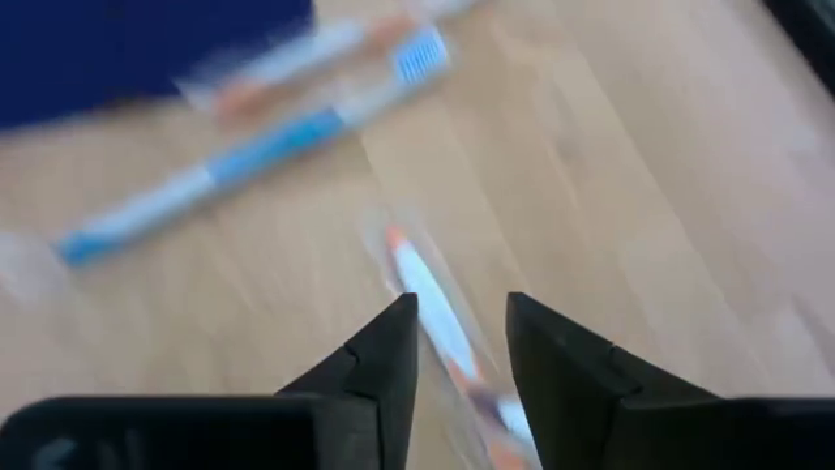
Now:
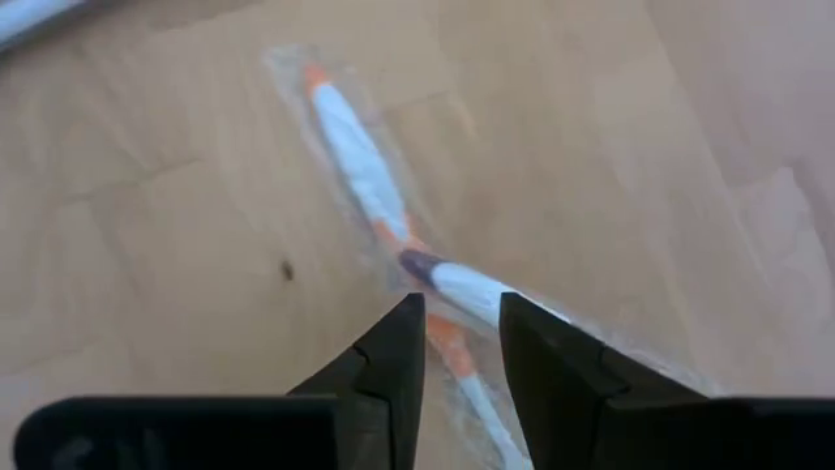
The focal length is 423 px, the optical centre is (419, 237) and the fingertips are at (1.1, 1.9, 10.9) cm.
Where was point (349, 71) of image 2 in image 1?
[420, 229]
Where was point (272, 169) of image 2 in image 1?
[358, 309]
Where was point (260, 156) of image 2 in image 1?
[348, 298]
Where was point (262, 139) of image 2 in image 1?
[351, 284]
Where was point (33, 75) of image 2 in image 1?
[177, 238]
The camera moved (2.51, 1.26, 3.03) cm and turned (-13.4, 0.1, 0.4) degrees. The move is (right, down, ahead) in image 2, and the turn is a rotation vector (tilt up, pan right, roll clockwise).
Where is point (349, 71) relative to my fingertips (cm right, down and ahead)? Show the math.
In image 1: (420, 229)
Lens distortion: small
Without the rotation = (420, 229) rotated by (13.4, -0.1, -0.4) degrees = (419, 128)
Disparity in x = 419 − 349 = 70 px
Pixels from centre = 419 − 419 = 0 px
Depth = (focal length × move right − pixels from centre × move ahead) / disparity = (423 × 2.51 − 0 × 3.03) / 70 = (1061.73 − 0) / 70 = 1061.73 / 70 = 15.2 cm
Right of the camera = (x − centre x) × depth / focal length = (349 − 419) × 15.2 / 423 = -2.5 cm
Down from the camera = (y − centre y) × depth / focal length = (71 − 237) × 15.2 / 423 = -6.0 cm
Offset = (right, down, depth) − fingertips = (-2.5, -6.0, 15.2) − (1.1, 1.9, 10.9) = (-3.6, -7.9, 4.3) cm
Between the fingers? no
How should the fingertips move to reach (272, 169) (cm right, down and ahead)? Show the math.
In image 1: (358, 309)
Lens distortion: small
Without the rotation = (358, 309) rotated by (13.4, -0.1, -0.4) degrees = (358, 210)
Disparity in x = 358 − 272 = 86 px
Pixels from centre = 358 − 419 = -61 px
Depth = (focal length × move right − pixels from centre × move ahead) / disparity = (423 × 2.51 − (-61) × 3.03) / 86 = (1061.73 − (-184.83)) / 86 = 1246.56 / 86 = 14.5 cm
Right of the camera = (x − centre x) × depth / focal length = (272 − 419) × 14.5 / 423 = -5.0 cm
Down from the camera = (y − centre y) × depth / focal length = (169 − 237) × 14.5 / 423 = -2.3 cm
Offset = (right, down, depth) − fingertips = (-5.0, -2.3, 14.5) − (1.1, 1.9, 10.9) = (-6.1, -4.2, 3.6) cm
Between the fingers? no
